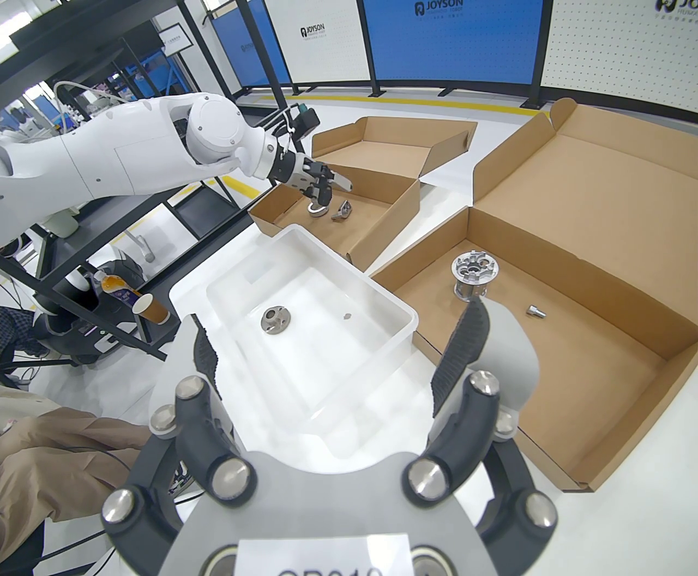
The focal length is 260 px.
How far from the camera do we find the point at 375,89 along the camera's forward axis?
2.31 meters

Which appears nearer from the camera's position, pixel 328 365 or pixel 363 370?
pixel 363 370

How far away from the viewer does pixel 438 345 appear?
35.9cm

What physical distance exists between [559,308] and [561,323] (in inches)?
0.91

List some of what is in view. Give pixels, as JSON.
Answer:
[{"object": "ring", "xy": [316, 210]}]

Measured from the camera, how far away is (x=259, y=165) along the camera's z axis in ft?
1.40

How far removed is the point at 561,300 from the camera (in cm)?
34.8

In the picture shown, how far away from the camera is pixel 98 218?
73.9 cm

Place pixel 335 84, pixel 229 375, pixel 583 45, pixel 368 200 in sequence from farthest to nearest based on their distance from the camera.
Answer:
pixel 335 84, pixel 583 45, pixel 368 200, pixel 229 375

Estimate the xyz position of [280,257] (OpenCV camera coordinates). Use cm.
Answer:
(-11.8, -5.1, 48.6)

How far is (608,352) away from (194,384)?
0.42m

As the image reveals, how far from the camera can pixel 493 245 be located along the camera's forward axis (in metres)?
0.42

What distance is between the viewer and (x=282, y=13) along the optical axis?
8.060 ft

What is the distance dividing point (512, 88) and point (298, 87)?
8.242ft

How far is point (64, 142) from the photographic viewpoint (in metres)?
0.29

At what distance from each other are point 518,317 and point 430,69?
2305 millimetres

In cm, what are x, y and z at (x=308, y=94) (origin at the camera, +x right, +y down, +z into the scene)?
(-41.9, -229.2, 301.8)

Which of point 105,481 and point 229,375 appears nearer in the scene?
point 229,375
